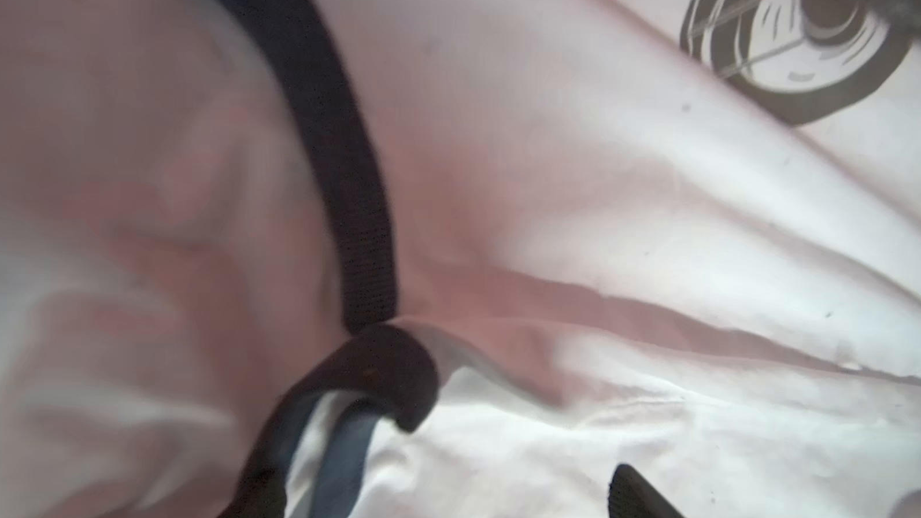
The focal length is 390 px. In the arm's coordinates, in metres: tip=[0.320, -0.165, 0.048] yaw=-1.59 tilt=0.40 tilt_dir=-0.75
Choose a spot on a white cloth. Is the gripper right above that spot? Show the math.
White cloth: pixel (707, 292)
Spot straight below the gripper: (414, 415)
Gap right in the image: about 0.109 m
Gap up in the image: about 0.033 m
Image right, in the arm's axes = (cos(yaw), sin(yaw)) = (cos(-1.59), sin(-1.59)) = (-0.019, -1.000)
Image up, in the arm's axes = (-sin(yaw), cos(yaw)) = (1.000, -0.019)
Move = gap right * image right + gap up * image up = 0.109 * (-0.019, -1.000) + 0.033 * (1.000, -0.019) = (0.031, -0.110) m
Target = tip + move = (0.320, -0.165) + (0.031, -0.110) = (0.351, -0.275) m
Distance to move = sqrt(0.031^2 + (-0.110)^2) = 0.114 m
Lined up (within 0.02 m)? 0.114 >= 0.02, so no
